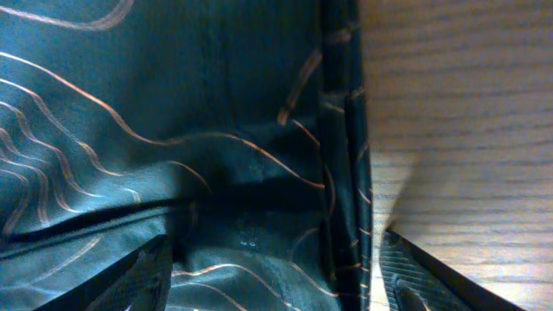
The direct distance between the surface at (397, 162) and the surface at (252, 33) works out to 5cm.
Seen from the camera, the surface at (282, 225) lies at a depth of 8cm.
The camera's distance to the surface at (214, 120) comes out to 7cm.
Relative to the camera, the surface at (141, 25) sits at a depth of 6cm.
